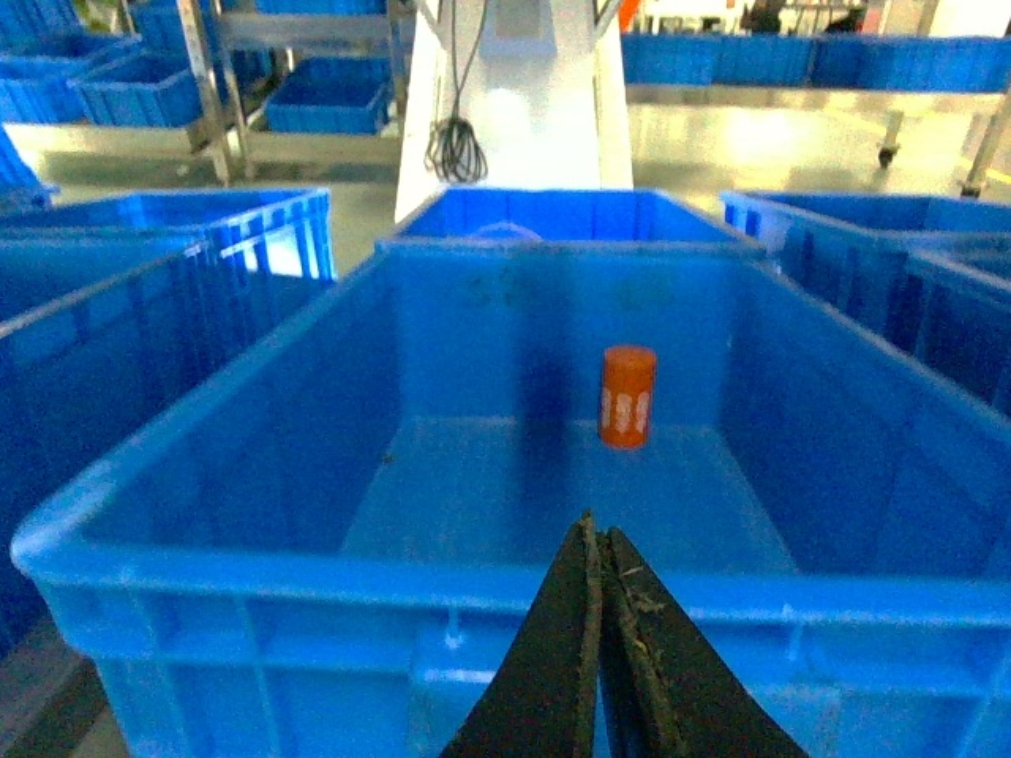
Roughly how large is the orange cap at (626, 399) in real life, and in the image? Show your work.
Actual span ≈ 8.8 cm
Endpoints: (623, 448), (631, 345)
Apparent span = √((631 − 623)² + (448 − 345)²) = 103 px
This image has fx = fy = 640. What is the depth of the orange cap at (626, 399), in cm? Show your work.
Distance from the camera = focal length × actual span / apparent span = 640 × 8.8 / 103 = 54.7 cm
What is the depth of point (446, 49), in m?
1.218
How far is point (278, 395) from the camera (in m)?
0.308
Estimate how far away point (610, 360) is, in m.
0.529
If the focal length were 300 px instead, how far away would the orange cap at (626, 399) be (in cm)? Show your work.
Distance from the camera = focal length × actual span / apparent span = 300 × 8.8 / 103 = 25.6 cm
